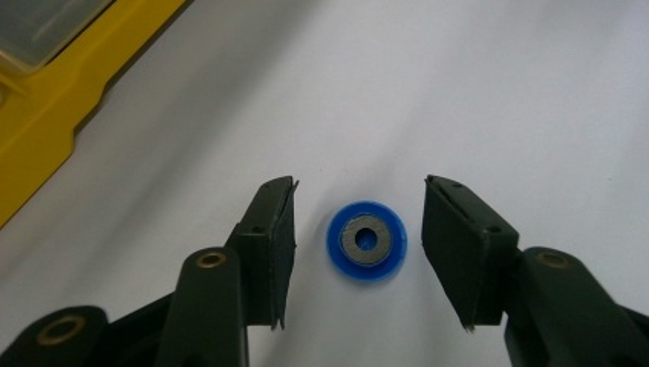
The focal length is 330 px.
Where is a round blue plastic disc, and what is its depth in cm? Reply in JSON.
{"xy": [368, 271], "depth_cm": 11.6}
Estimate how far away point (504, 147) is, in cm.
13.5
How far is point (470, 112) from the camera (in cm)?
14.1
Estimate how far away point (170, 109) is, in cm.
15.1
